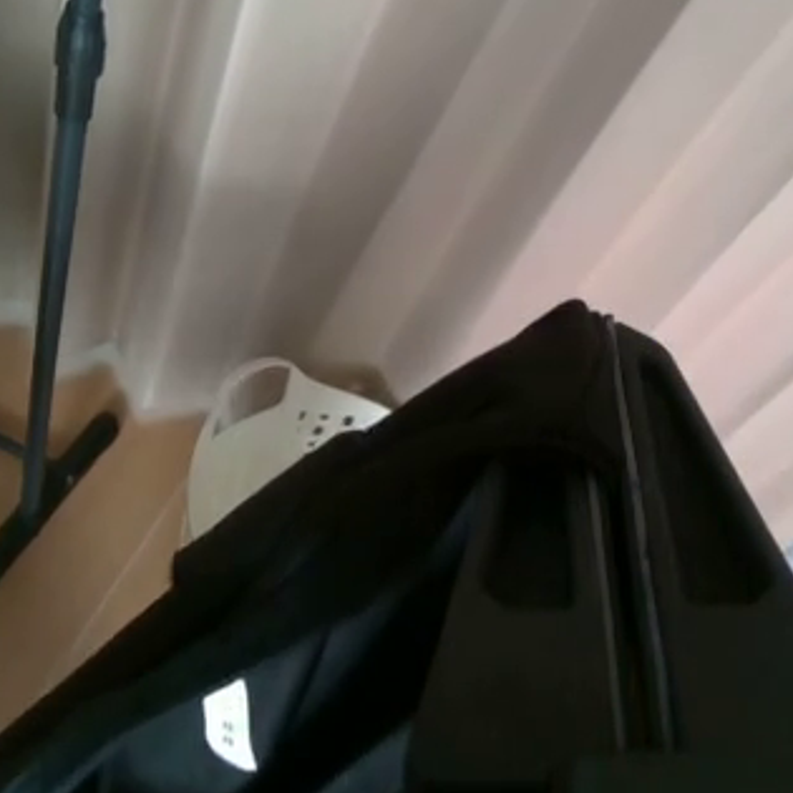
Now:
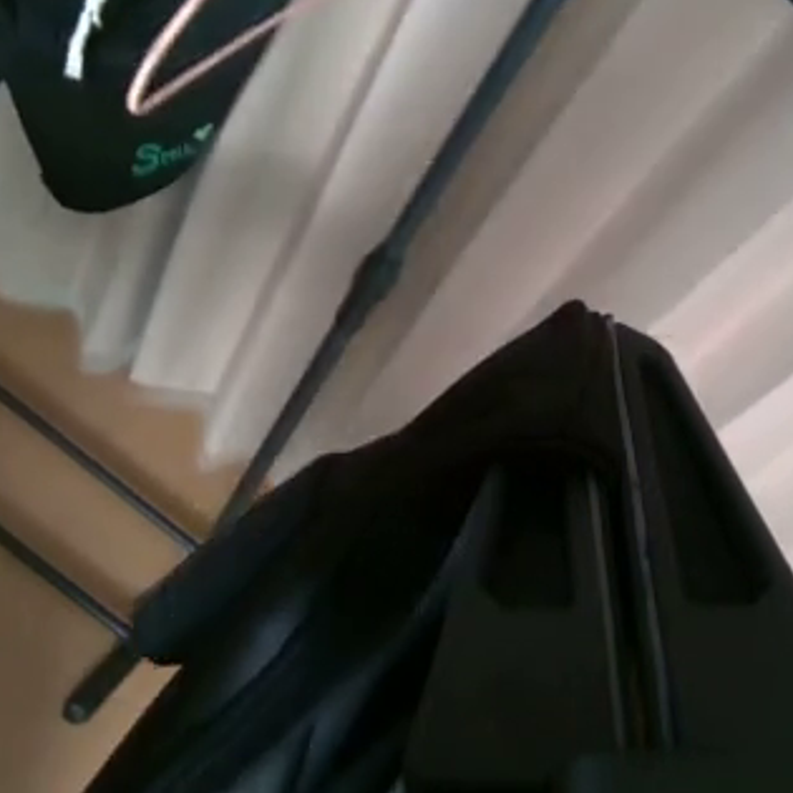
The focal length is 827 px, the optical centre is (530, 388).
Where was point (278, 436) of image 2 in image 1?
[50, 281]
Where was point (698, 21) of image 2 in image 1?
out of view
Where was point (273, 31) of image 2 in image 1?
out of view
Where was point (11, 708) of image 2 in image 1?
out of view
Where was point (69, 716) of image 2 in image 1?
out of view
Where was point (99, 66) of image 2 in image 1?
out of view
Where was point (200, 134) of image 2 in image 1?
out of view
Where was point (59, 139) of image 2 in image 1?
out of view
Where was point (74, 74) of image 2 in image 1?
out of view
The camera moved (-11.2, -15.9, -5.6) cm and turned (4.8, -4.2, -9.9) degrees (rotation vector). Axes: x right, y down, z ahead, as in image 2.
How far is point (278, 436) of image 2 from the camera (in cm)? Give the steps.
Match in image 1: (50, 281)
Lens distortion: small
Without the rotation = (50, 281) rotated by (-4.8, 4.2, 9.9) degrees = (150, 281)
Shift in y = 281 − 436 = -155 px
Pixels from centre = 281 − 388 = -107 px
Depth = (focal length × move down − pixels from centre × move ahead) ÷ shift = (827 × (-15.9) − (-107) × (-5.6)) ÷ (-155) = (-13149.3 − 599.2) ÷ (-155) = -13748.5 ÷ (-155) = 88.7 cm
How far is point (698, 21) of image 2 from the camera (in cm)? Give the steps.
Match in image 1: out of view, so can't triangulate
Depth ≈ 74.0 cm
